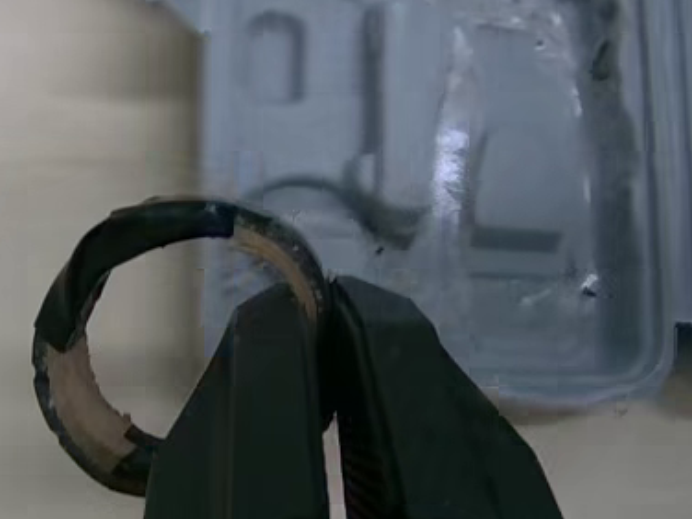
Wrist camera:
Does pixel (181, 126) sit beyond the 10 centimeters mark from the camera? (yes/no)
yes
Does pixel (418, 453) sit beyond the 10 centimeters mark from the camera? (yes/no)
no
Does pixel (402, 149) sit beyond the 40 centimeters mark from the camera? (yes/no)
no
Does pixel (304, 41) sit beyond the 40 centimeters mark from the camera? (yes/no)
no
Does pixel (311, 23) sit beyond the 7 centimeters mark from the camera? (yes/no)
yes
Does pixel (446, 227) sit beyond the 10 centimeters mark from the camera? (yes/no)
yes
